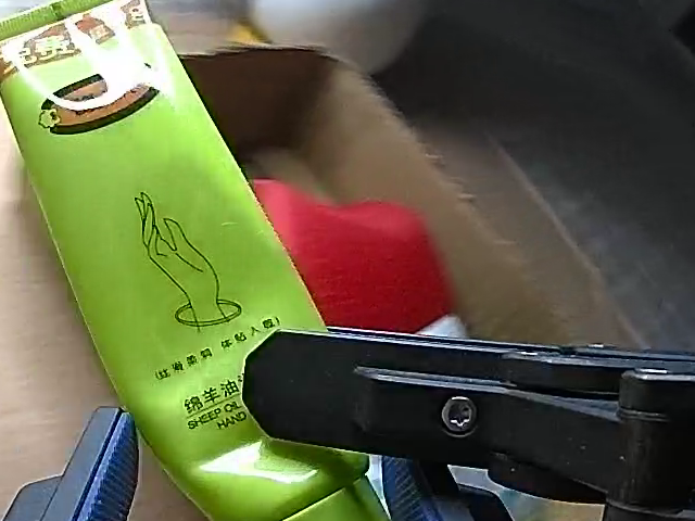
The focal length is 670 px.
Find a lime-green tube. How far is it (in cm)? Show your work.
Position in the image: (175, 261)
Edge pixels: (98, 351), (286, 256)
Apparent size = √((286 − 98)² + (351 − 256)²) = 211 px
Physical size ≈ 4.1 cm
Distance from the camera = focal length × physical size / apparent size = 670 × 4.1 / 211 = 13.0 cm
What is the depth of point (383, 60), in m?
0.434
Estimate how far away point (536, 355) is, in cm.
8.4
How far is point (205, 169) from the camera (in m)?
0.137
